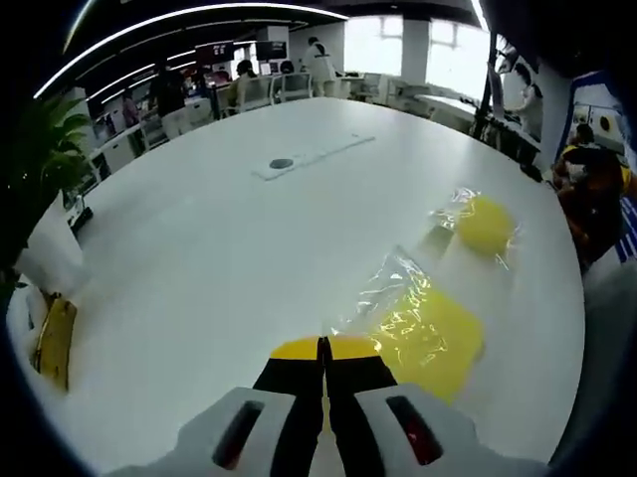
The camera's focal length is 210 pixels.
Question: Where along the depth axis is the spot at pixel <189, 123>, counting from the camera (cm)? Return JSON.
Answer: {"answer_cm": 189.2}

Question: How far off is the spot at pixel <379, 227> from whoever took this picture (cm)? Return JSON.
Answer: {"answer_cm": 23.2}

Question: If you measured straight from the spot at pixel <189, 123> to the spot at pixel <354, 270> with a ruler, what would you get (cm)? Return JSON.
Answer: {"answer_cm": 274.5}

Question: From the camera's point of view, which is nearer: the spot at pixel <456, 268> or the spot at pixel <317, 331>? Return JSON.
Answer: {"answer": "spot at pixel <317, 331>"}

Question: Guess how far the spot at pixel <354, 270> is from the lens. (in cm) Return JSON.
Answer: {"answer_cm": 19.2}

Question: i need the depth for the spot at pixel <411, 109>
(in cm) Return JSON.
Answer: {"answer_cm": 376.6}

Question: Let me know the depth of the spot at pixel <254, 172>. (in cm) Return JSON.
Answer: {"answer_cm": 32.7}

